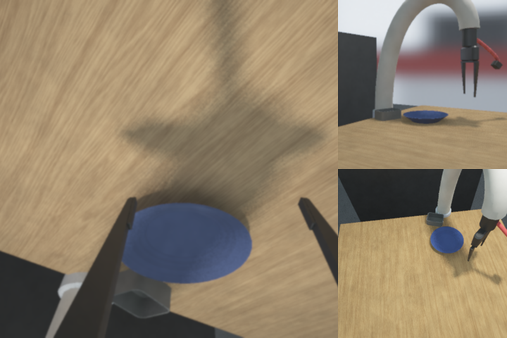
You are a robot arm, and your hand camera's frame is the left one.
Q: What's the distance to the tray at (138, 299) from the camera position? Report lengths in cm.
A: Roughly 42.6 cm from the viewpoint.
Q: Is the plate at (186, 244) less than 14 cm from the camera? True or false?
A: false
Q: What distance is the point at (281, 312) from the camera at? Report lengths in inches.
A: The camera is 17.8 in from the point at (281, 312).
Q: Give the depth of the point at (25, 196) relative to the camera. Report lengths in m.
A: Depth: 0.295 m.
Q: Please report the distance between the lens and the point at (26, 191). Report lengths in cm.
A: Somewhere near 28.9 cm.
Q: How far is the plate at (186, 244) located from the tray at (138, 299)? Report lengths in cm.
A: Around 17.6 cm.
